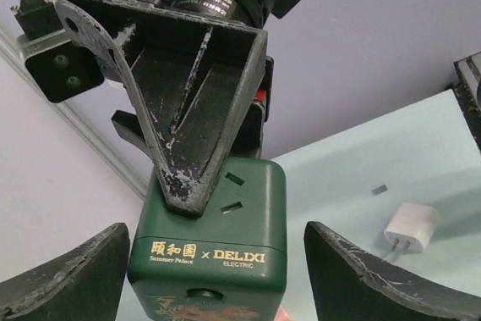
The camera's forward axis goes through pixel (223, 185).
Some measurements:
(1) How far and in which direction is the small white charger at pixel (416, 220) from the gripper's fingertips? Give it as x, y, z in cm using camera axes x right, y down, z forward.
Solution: 20.9, 2.0, 23.8
